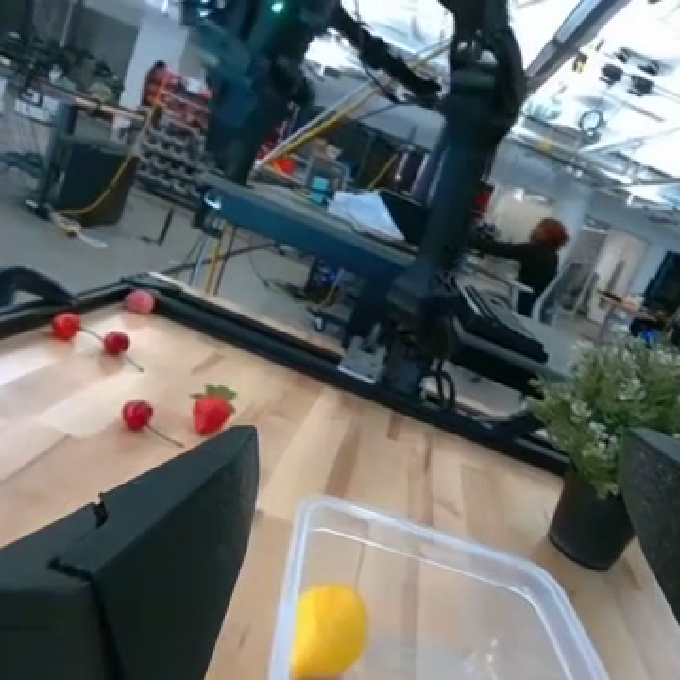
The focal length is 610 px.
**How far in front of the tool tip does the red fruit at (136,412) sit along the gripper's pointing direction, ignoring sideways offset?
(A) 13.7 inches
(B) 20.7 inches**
A

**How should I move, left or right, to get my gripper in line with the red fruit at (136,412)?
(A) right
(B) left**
B

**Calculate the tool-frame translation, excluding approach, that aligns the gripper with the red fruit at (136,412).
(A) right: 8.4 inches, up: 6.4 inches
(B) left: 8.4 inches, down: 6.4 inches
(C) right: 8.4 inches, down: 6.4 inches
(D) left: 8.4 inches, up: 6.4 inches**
B

